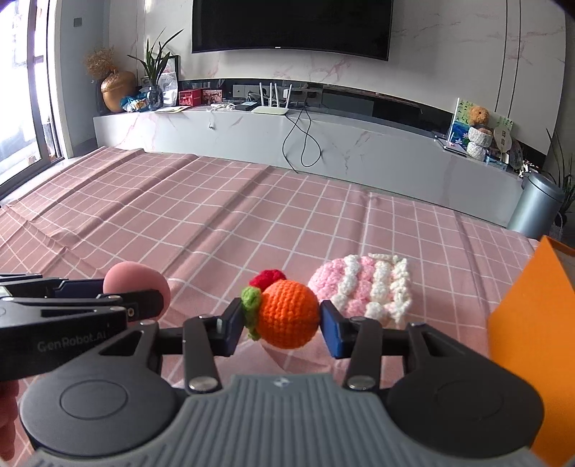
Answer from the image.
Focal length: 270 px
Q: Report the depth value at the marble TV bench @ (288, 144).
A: Approximately 139.1 centimeters
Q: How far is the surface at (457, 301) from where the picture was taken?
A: Approximately 24.5 centimeters
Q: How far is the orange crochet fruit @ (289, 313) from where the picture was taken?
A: Approximately 12.4 centimeters
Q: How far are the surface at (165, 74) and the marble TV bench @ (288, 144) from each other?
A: Approximately 113.3 centimeters
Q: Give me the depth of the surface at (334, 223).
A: Approximately 35.1 centimeters
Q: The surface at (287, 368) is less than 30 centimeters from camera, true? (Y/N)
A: Y
